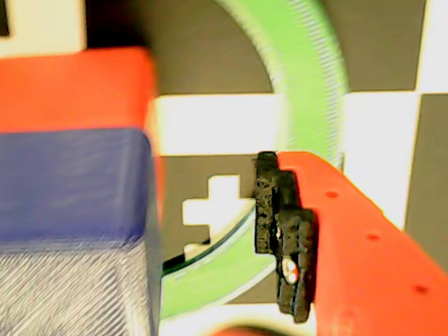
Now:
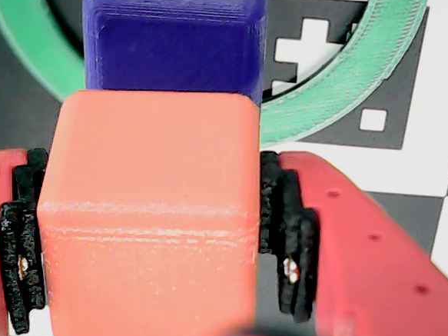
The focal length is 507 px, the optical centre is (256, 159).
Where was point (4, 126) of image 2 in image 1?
out of view
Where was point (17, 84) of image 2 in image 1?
out of view
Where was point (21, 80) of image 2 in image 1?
out of view
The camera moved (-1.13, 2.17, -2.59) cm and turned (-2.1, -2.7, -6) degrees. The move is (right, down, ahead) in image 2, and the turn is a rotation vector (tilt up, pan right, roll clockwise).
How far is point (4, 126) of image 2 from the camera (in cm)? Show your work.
Same point in image 1: out of view, so can't triangulate
Depth by eye ≈ 10.2 cm
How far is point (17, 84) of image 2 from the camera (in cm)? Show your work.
Same point in image 1: out of view, so can't triangulate
Depth by eye ≈ 9.8 cm
